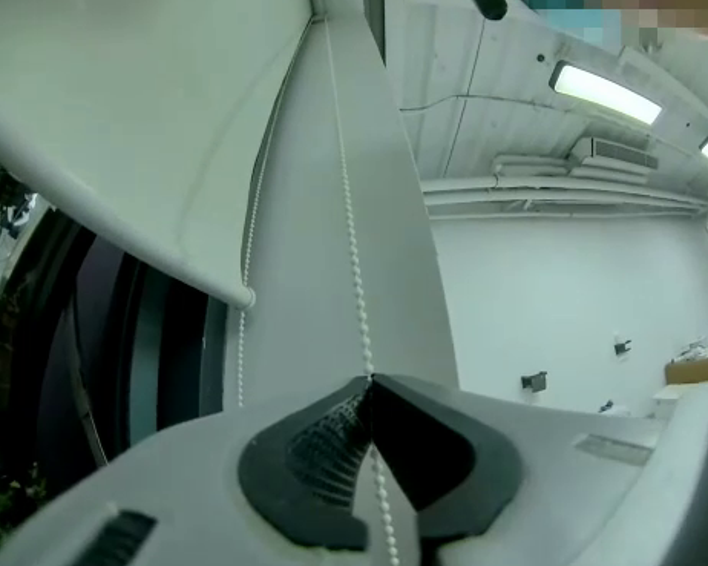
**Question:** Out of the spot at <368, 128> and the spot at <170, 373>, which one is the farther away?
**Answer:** spot at <368, 128>

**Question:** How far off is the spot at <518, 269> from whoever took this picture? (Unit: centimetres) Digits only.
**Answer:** 168.0

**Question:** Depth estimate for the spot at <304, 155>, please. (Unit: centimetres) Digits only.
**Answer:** 29.4

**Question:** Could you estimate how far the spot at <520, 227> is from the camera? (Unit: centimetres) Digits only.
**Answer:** 178.5

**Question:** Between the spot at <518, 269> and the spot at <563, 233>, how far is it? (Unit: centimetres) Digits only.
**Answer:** 70.5

